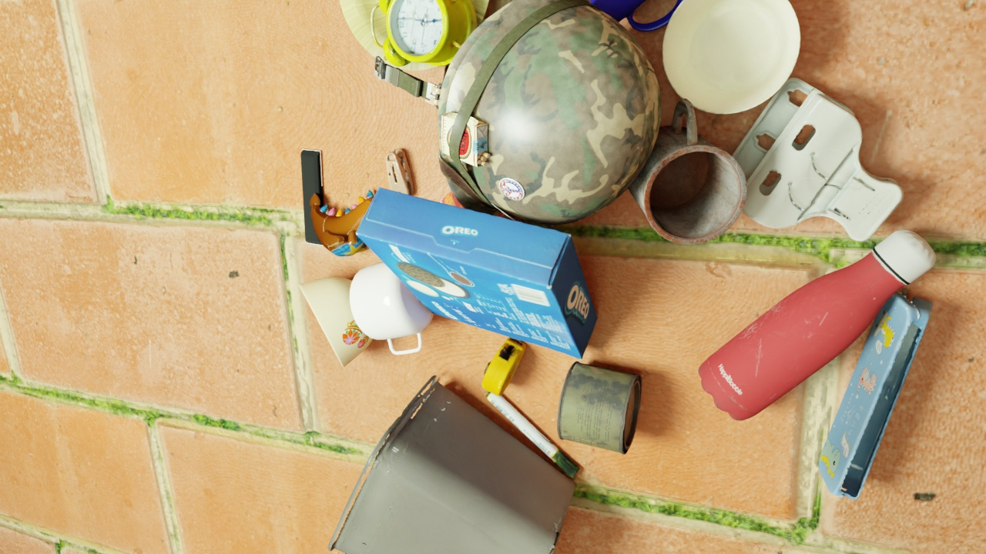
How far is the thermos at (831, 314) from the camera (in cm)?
67.7
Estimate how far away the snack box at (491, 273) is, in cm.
72.7
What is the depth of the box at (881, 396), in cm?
68.1
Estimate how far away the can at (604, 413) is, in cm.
78.4
